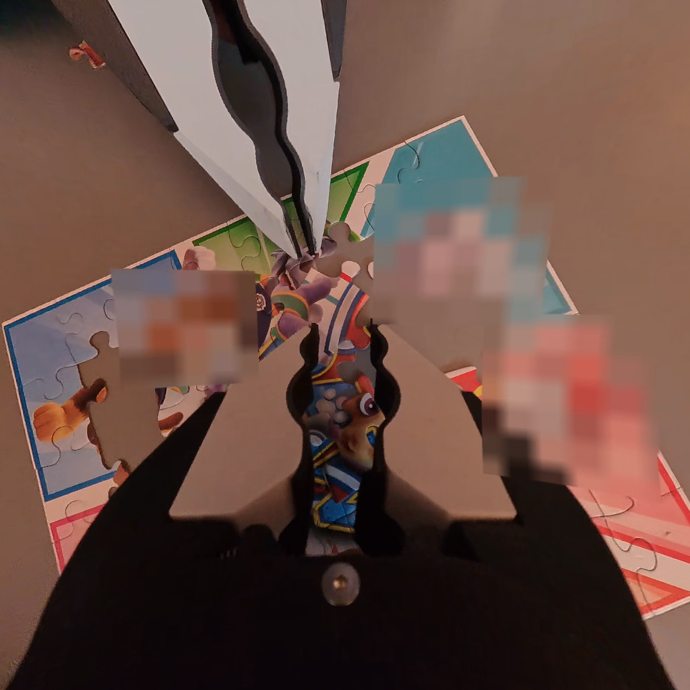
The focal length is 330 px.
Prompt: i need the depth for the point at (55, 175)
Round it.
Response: 19 cm

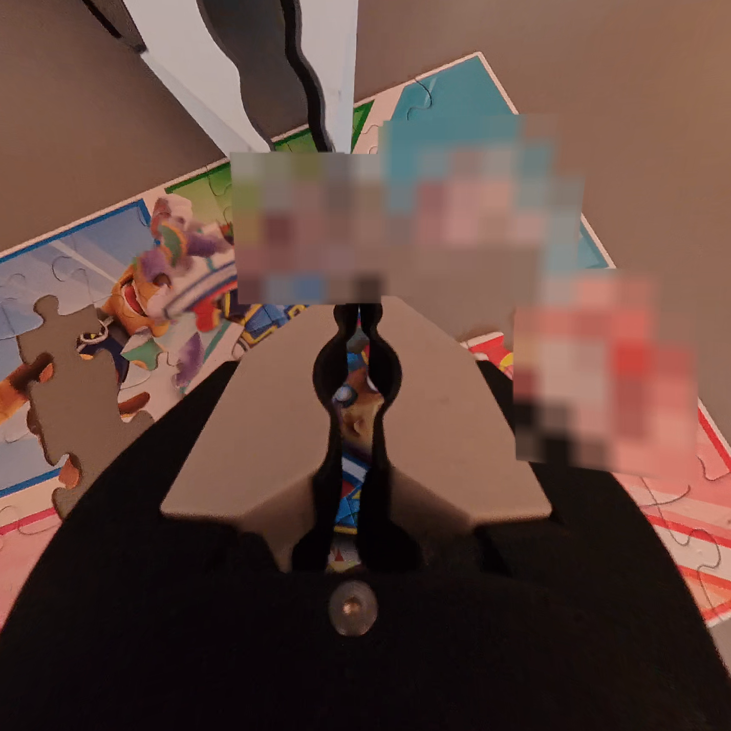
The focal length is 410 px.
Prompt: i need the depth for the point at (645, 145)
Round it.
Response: 17 cm

